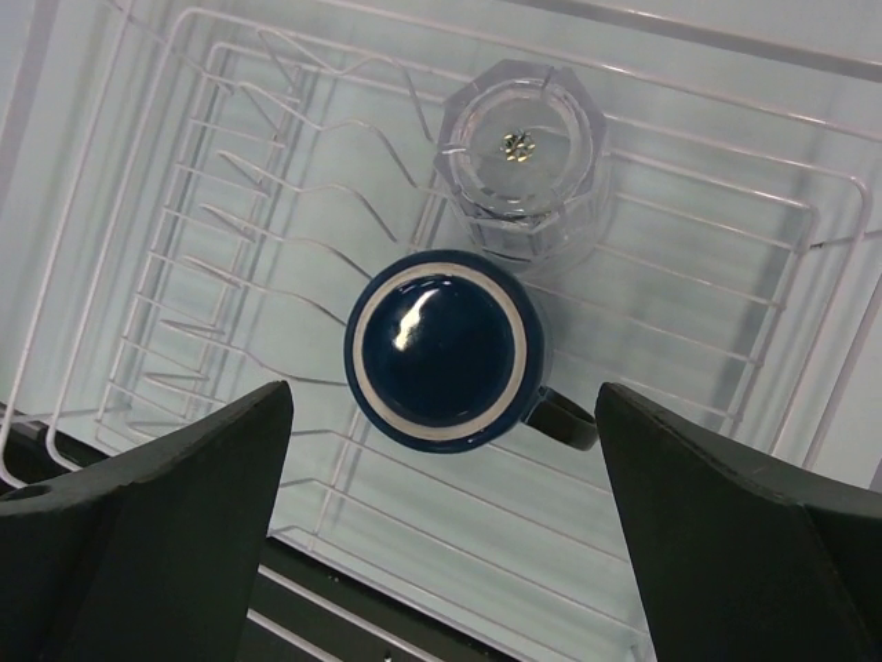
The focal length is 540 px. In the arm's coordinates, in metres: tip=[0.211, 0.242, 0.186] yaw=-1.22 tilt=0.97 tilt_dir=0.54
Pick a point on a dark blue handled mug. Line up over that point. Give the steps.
Dark blue handled mug: pixel (445, 355)
Spot straight below the gripper: (488, 386)
Offset right in the image ≈ -0.017 m
Offset up in the image ≈ 0.013 m
Image right, in the arm's axes = (cos(yaw), sin(yaw)) = (cos(-1.22), sin(-1.22)) = (0.344, -0.939)
Image up, in the arm's axes = (-sin(yaw), cos(yaw)) = (0.939, 0.344)
Move = offset right × image right + offset up × image up = -0.017 × (0.344, -0.939) + 0.013 × (0.939, 0.344) = (0.006, 0.020) m
Target = tip + move = (0.211, 0.242) + (0.006, 0.020) = (0.217, 0.262) m
Length of the move = √(0.006² + 0.020²) = 0.021 m
Lined up to begin with (within 0.02 m)? 0.021 ≥ 0.02, so no
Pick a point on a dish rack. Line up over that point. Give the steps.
Dish rack: pixel (250, 175)
Spot straight below the gripper: (488, 386)
Offset right in the image ≈ -0.180 m
Offset up in the image ≈ 0.135 m
Image right, in the arm's axes = (cos(yaw), sin(yaw)) = (cos(-1.22), sin(-1.22)) = (0.344, -0.939)
Image up, in the arm's axes = (-sin(yaw), cos(yaw)) = (0.939, 0.344)
Move = offset right × image right + offset up × image up = -0.180 × (0.344, -0.939) + 0.135 × (0.939, 0.344) = (0.065, 0.215) m
Target = tip + move = (0.211, 0.242) + (0.065, 0.215) = (0.276, 0.457) m
Length of the move = √(0.065² + 0.215²) = 0.225 m
Lined up to begin with (within 0.02 m)? 0.225 ≥ 0.02, so no
